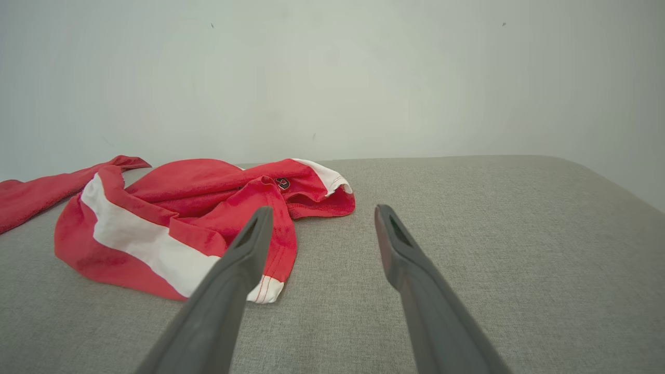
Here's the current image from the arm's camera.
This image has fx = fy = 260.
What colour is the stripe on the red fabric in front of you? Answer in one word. White
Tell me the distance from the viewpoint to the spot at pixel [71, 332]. about 20 centimeters
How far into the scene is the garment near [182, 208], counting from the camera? about 27 centimeters
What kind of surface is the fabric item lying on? A grey, cloth-textured surface
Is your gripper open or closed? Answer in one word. Open
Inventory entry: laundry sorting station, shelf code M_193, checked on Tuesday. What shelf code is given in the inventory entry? The shelf code is M_193.
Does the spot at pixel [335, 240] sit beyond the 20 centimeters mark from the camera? yes
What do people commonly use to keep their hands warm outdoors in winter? Gloves or mittens
